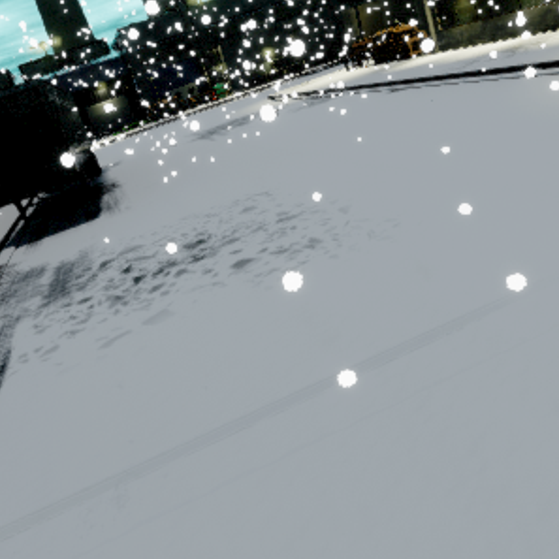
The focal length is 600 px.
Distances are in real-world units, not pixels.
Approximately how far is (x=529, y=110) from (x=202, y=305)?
8727mm

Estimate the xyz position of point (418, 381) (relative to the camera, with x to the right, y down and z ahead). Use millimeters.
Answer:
(1078, 785, 4754)

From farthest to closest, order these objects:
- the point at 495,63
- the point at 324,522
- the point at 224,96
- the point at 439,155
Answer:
the point at 224,96
the point at 495,63
the point at 439,155
the point at 324,522

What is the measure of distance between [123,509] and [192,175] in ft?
50.7

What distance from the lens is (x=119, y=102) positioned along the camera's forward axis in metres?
71.8

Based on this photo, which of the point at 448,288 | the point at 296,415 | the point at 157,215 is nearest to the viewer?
the point at 296,415

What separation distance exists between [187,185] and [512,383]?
1433 centimetres

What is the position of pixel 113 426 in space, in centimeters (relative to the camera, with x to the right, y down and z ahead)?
(-155, 135, 561)

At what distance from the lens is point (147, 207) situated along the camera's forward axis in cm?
1609

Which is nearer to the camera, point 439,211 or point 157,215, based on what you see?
point 439,211

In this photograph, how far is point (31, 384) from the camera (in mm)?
7139

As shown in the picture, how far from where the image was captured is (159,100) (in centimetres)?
5988

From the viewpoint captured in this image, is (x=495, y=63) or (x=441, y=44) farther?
(x=441, y=44)

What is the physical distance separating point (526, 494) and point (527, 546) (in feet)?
1.19

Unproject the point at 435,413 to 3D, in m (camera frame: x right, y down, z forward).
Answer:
(1.10, 0.94, 4.34)

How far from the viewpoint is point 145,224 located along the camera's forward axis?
13999 millimetres

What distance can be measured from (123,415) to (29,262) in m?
9.73

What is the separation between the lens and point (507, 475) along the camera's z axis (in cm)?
361

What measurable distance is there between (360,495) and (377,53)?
35.1 metres

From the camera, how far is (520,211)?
24.3 feet

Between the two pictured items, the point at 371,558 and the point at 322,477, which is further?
the point at 322,477

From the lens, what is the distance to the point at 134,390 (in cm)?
615

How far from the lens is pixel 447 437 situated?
4060 millimetres
